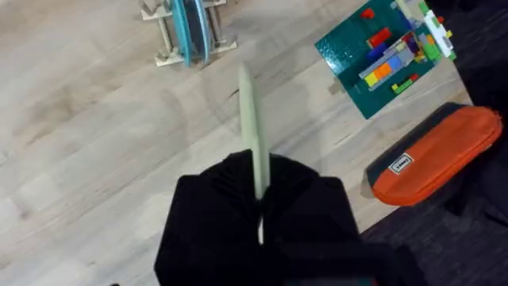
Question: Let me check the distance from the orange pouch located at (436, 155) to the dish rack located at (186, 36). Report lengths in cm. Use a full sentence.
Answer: The estimated distance from the dish rack located at (186, 36) to the orange pouch located at (436, 155) is 40.9 cm.

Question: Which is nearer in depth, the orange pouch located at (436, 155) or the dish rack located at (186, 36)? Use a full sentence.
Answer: Of the two, the orange pouch located at (436, 155) and the dish rack located at (186, 36), the one nearest the camera is the dish rack.

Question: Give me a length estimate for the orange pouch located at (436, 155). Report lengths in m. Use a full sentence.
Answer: The true length of the orange pouch located at (436, 155), not its pixel size, is 0.231 m.

